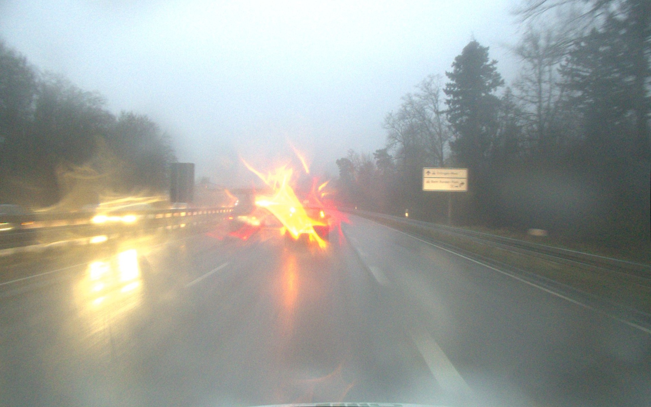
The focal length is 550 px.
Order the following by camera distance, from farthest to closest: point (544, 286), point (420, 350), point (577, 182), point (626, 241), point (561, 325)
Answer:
point (577, 182)
point (626, 241)
point (544, 286)
point (561, 325)
point (420, 350)

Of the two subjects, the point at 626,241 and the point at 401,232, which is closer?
the point at 626,241

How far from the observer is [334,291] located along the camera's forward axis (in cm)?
947

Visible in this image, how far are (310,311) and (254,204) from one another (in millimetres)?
20962

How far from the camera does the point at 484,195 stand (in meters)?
42.7

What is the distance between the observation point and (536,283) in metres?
11.7

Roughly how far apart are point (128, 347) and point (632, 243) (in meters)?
20.3

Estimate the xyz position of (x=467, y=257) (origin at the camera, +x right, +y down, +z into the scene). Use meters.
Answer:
(10.67, 4.26, 42.69)

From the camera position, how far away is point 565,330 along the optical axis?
7.11 metres

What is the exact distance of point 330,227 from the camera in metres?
19.0

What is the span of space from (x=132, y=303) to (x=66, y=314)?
1.02 m

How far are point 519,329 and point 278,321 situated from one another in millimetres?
3050

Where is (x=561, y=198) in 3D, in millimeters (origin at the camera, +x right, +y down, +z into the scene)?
(17085, -81, 40596)

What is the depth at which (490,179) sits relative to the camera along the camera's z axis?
42613 millimetres

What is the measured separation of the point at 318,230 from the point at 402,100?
1022 inches

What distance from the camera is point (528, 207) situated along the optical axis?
140 ft

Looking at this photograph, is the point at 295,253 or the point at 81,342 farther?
the point at 295,253

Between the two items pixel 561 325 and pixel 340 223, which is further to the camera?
pixel 340 223

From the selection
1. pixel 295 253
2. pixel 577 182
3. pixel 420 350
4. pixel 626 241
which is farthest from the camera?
pixel 577 182

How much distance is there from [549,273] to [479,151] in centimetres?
3117

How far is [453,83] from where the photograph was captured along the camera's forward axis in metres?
42.4

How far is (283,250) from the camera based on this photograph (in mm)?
18931

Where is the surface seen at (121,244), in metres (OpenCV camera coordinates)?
(-7.30, 1.48, 19.12)
